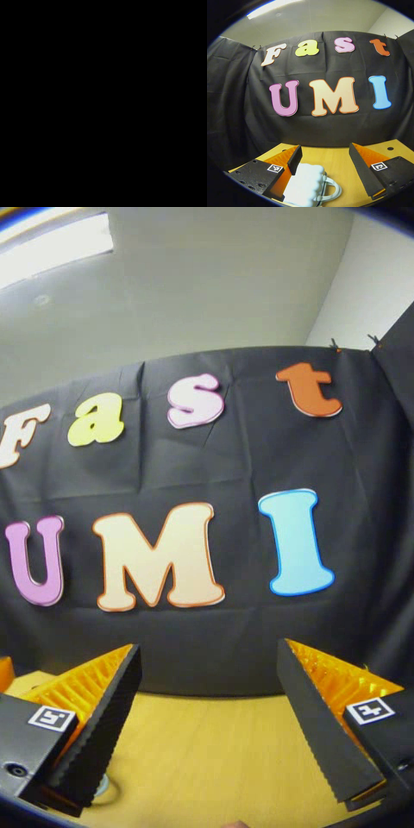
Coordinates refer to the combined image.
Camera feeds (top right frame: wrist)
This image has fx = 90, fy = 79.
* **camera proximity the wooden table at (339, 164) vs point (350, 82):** The wooden table at (339, 164).
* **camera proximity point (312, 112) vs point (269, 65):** Point (312, 112).
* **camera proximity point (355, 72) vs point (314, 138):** Point (355, 72).
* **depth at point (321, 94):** 27 in.
